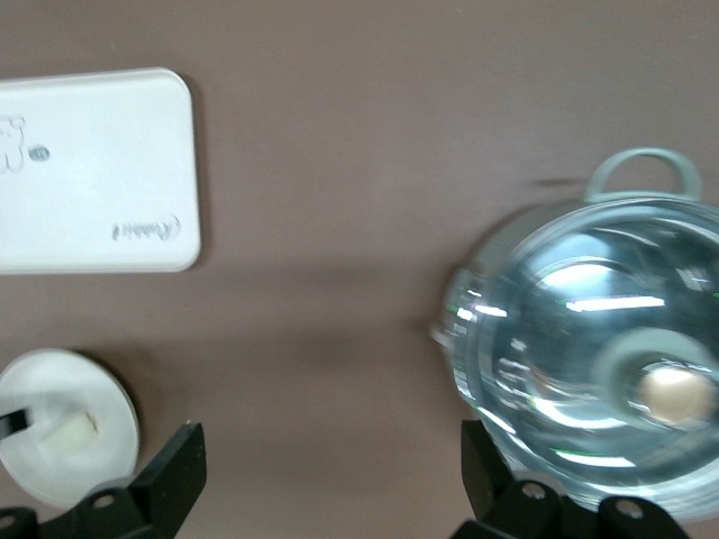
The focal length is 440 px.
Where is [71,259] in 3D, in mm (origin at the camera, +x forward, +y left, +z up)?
(518, 350, 14)

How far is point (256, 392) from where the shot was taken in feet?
1.663

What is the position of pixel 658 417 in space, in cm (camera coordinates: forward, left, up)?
(26.3, -18.1, -8.9)

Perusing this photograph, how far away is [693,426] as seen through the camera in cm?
26.1

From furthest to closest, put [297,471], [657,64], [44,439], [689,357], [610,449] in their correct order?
[44,439], [297,471], [657,64], [610,449], [689,357]

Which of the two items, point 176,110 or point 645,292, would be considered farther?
point 176,110

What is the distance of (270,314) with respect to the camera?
1.616 feet

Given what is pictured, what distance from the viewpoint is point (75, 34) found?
1.596 ft

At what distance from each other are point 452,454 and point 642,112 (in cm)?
39.9

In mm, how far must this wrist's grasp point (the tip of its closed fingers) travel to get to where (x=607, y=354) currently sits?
214

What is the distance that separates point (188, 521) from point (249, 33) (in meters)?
0.582

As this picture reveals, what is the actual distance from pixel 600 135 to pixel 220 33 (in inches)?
15.96

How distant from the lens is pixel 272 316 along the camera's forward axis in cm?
49.2

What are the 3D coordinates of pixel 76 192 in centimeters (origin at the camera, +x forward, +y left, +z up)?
(50.6, 33.5, 9.3)

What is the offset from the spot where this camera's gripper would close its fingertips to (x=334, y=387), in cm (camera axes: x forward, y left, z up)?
(32.8, 2.1, -7.2)

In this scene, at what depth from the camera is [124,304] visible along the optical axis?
518 millimetres

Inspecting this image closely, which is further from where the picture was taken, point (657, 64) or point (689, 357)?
point (657, 64)

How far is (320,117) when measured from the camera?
45.8cm

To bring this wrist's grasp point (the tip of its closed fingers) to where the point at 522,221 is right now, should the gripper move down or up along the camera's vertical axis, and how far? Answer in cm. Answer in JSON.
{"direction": "up", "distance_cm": 10.5}

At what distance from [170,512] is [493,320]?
0.271 meters

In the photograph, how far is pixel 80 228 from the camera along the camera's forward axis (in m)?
0.511

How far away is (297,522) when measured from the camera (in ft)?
1.702

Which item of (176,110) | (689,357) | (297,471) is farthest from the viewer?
(297,471)

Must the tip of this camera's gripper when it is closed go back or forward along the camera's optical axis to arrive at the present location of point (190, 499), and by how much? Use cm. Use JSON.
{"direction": "back", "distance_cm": 2.7}

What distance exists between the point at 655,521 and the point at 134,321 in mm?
543

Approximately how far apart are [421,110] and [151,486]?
0.413m
